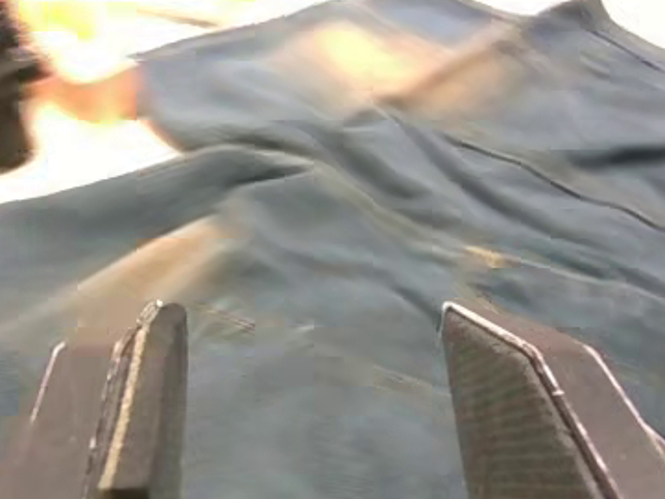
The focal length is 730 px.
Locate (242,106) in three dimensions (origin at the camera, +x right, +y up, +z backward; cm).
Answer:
(-5.6, 8.7, -45.2)

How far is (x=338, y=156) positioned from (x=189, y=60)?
0.173 m

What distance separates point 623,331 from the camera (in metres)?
0.288

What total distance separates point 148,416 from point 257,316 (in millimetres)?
231

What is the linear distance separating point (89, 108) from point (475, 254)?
0.849 feet

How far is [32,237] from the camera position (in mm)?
340

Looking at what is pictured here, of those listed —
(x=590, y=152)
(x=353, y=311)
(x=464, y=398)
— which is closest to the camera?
(x=464, y=398)

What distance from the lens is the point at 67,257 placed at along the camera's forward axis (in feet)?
1.086

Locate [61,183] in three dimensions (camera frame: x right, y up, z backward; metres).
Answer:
(-0.152, 0.037, -0.399)

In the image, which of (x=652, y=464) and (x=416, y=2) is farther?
(x=416, y=2)

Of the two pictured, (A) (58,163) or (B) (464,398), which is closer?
(B) (464,398)

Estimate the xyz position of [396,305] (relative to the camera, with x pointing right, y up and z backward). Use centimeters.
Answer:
(2.5, -2.4, -30.3)

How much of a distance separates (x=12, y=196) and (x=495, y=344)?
365 millimetres

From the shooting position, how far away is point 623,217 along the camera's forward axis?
34.6cm

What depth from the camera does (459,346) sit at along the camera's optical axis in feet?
0.336

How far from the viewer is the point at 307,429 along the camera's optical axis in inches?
9.82

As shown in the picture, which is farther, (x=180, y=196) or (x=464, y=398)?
(x=180, y=196)

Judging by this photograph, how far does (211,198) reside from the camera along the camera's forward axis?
36.4 centimetres

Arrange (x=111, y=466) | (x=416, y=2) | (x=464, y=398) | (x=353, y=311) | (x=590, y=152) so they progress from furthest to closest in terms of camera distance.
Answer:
1. (x=416, y=2)
2. (x=590, y=152)
3. (x=353, y=311)
4. (x=464, y=398)
5. (x=111, y=466)

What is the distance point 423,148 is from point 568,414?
0.338 metres

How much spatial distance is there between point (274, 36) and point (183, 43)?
0.214ft

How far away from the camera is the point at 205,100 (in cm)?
45.8

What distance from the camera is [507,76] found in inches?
18.39
